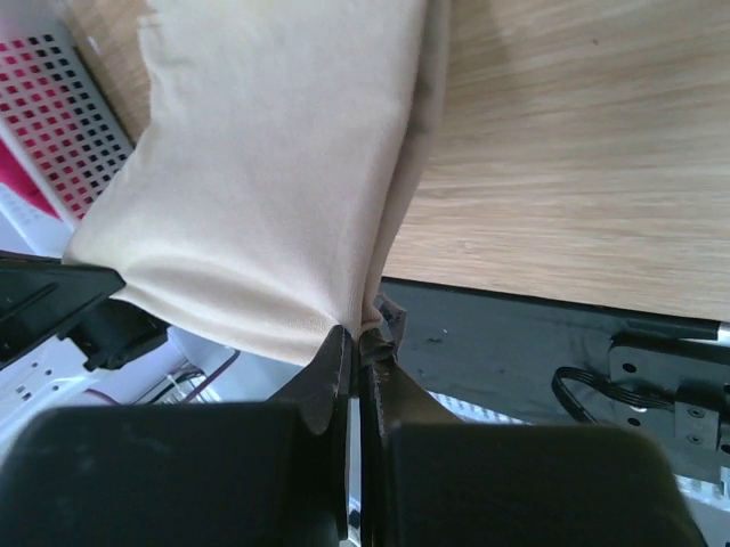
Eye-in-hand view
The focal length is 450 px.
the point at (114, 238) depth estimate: 27 centimetres.
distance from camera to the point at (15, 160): 37 centimetres.
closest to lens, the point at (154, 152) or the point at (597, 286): The point at (597, 286).
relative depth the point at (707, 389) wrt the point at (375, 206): 4 centimetres.
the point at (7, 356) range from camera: 27 centimetres.
